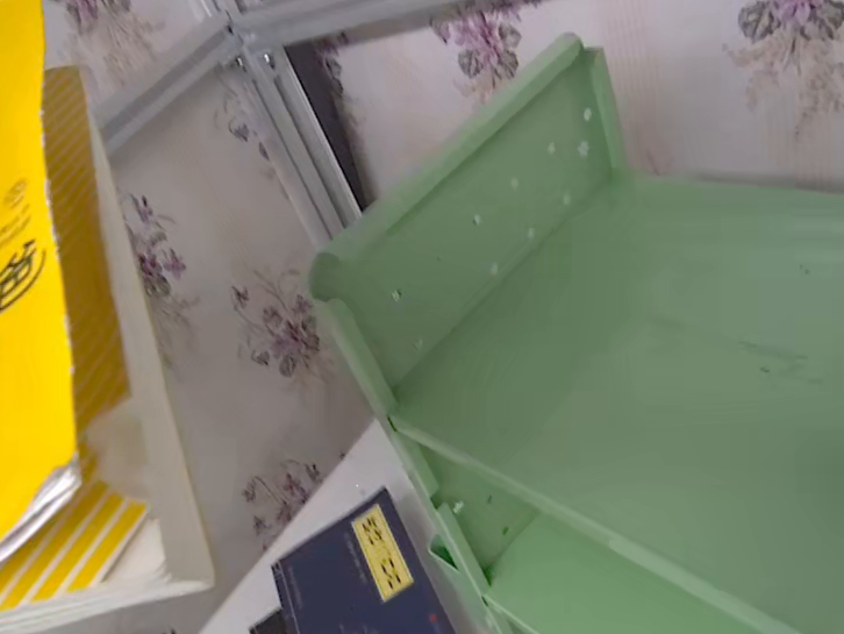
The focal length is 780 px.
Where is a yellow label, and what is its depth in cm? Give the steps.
Pixel: (377, 542)
Endpoints: (364, 514), (399, 593)
Size in pixels = √((399 − 364)² + (593 − 514)²) = 86 px
Physical size ≈ 8.1 cm
Depth = focal length × physical size / size in pixels = 780 × 8.1 / 86 = 73.5 cm
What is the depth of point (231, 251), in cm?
80.4
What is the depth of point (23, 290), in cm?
19.0
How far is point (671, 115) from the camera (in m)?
0.57
